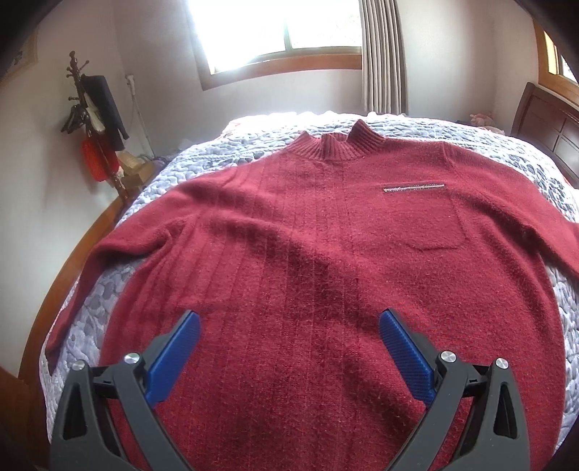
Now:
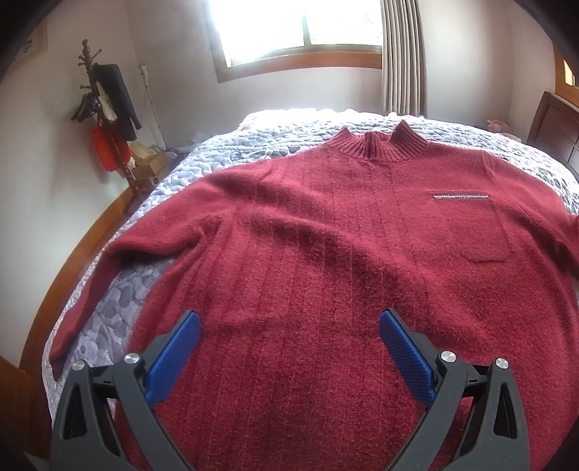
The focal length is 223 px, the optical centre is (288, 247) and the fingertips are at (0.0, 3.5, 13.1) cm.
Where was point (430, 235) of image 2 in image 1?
[373, 226]
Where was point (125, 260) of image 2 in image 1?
[108, 260]
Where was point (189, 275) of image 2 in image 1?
[156, 270]
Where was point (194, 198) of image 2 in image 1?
[166, 205]
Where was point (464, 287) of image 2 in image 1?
[404, 274]
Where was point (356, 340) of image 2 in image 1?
[287, 322]
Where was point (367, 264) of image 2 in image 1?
[301, 254]
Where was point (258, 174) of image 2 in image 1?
[220, 181]
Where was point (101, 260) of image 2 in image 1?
[88, 261]
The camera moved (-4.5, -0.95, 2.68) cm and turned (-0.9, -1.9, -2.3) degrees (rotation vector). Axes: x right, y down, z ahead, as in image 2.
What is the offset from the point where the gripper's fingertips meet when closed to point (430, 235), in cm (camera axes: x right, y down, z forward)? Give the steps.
In image 1: (373, 226)
Lens distortion: too large to triangulate
Estimated depth ≈ 18.7 cm
Right of the camera ≈ 13.9 cm
Down from the camera ≈ -1.1 cm
Offset = (right, down, depth) - fingertips = (13.9, -1.1, 18.7) - (0.0, 3.5, 13.1) = (13.9, -4.6, 5.6) cm
If I closed now, would that point be between the fingertips? no
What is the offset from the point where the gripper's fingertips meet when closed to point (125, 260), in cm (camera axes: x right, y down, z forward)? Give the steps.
In image 1: (108, 260)
Lens distortion: too large to triangulate
Estimated depth ≈ 19.9 cm
Right of the camera ≈ -18.2 cm
Down from the camera ≈ 1.5 cm
Offset = (right, down, depth) - fingertips = (-18.2, 1.5, 19.9) - (0.0, 3.5, 13.1) = (-18.2, -2.0, 6.8) cm
If I closed now, would that point be between the fingertips? no
